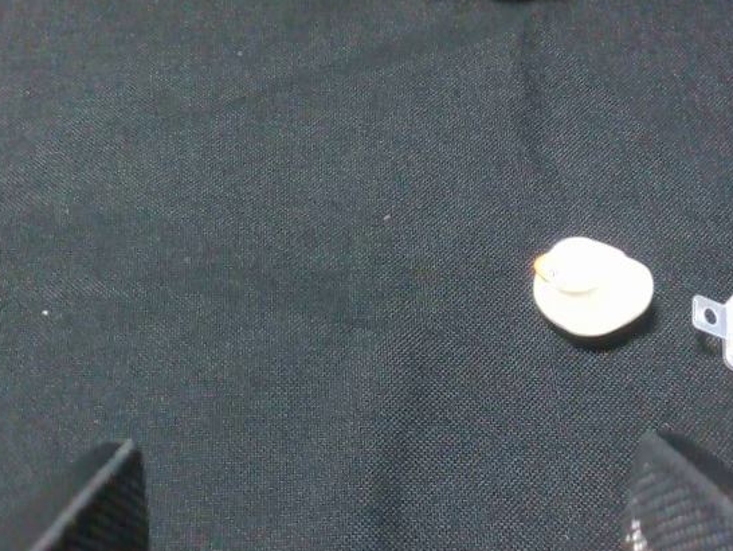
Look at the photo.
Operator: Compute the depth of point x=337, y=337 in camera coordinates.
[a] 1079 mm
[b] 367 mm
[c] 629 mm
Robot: b
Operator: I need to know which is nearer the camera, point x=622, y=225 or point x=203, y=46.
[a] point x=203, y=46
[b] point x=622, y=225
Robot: b
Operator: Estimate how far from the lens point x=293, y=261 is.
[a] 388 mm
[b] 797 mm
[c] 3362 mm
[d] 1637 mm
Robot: a
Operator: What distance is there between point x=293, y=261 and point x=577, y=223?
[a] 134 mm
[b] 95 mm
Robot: a
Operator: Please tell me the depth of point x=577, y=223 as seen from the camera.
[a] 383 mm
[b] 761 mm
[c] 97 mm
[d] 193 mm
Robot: a
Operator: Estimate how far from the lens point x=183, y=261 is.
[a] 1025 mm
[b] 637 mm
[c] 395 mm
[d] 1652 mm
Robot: c
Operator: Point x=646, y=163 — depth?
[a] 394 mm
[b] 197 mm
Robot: a
